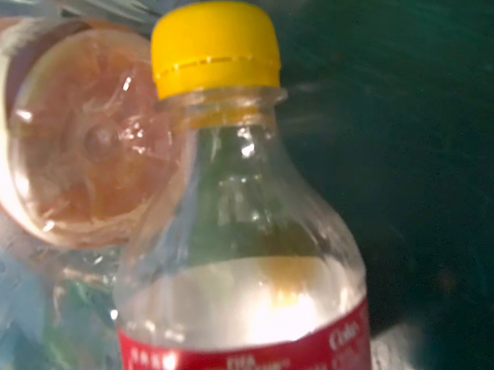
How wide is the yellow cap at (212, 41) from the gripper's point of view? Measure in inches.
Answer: around 0.7 inches
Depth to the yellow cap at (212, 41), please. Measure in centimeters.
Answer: around 7.9 centimeters
